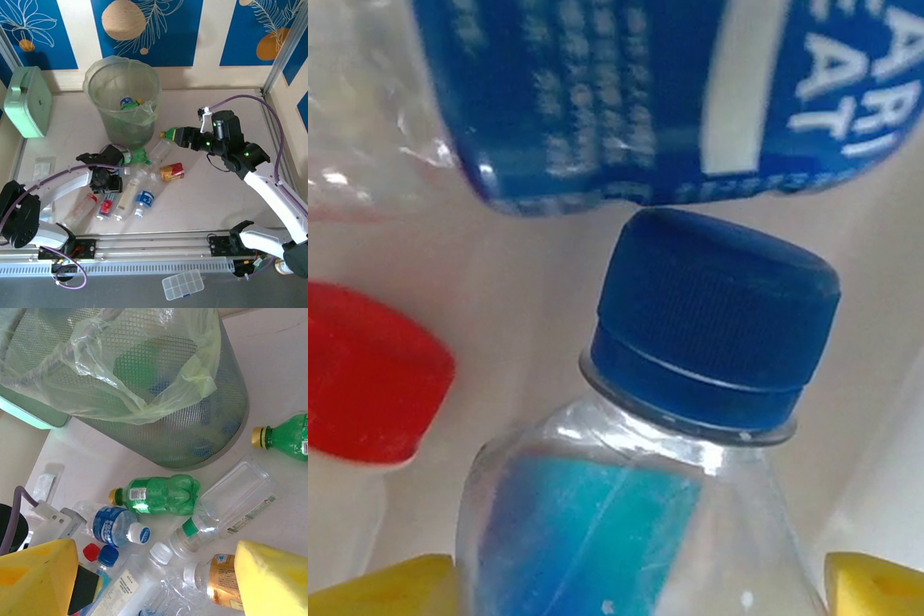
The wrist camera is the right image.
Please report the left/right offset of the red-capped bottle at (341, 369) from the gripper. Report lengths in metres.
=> left 0.043 m
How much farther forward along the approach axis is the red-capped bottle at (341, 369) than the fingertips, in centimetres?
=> 1.4 cm
